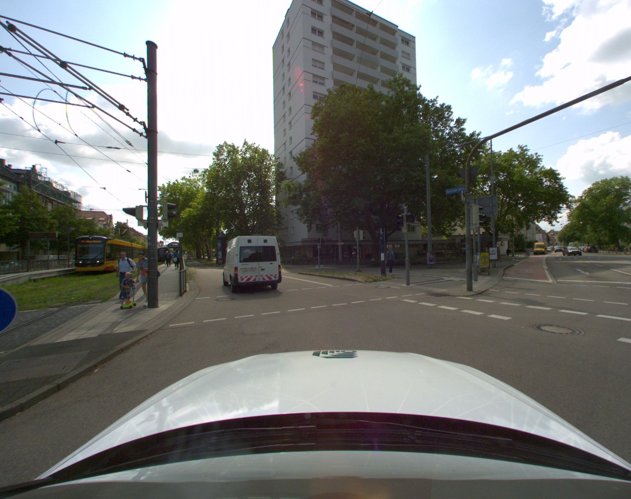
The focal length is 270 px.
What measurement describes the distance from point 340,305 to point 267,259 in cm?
612

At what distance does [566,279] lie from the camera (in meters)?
12.8

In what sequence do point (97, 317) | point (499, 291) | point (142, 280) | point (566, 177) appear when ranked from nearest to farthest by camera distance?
point (97, 317) < point (142, 280) < point (499, 291) < point (566, 177)

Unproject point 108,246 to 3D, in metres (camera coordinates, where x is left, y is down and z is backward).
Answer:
(19.09, -0.32, -26.35)

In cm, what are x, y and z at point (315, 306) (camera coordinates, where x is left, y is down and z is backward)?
(0, 167, -816)

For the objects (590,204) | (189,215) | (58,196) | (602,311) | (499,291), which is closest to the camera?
(602,311)

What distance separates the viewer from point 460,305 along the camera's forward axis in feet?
24.6

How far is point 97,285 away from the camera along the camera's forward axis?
16.6 meters

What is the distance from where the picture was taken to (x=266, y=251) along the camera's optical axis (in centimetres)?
1342

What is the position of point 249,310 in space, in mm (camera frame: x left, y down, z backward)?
(1876, 1721, -7919)

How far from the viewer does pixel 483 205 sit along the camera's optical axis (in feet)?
49.3

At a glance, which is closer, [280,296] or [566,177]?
[280,296]

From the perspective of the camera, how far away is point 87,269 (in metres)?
24.4

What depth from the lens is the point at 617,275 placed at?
13399mm

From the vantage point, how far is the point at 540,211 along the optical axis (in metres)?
42.7

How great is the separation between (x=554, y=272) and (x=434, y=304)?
14.8 meters

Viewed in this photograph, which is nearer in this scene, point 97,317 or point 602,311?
point 602,311

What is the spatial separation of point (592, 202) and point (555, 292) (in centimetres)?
7867

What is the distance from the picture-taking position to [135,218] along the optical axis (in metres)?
8.42

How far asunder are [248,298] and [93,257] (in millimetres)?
22801

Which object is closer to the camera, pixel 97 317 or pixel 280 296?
pixel 97 317

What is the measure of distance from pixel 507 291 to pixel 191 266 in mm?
18601

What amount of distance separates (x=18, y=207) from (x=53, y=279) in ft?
113
